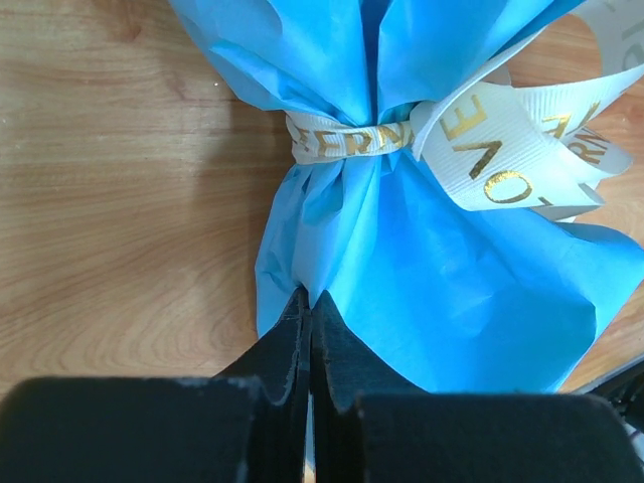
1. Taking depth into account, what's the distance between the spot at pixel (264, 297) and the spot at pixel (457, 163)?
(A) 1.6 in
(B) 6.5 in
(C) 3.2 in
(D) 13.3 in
(C)
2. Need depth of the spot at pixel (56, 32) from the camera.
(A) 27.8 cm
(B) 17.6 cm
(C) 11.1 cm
(C)
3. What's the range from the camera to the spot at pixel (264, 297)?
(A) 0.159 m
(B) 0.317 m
(A)
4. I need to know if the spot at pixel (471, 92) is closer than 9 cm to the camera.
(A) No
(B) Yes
(A)
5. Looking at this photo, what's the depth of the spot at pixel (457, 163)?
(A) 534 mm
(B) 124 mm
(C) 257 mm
(B)
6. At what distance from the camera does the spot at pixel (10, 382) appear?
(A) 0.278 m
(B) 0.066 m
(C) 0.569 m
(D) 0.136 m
(D)
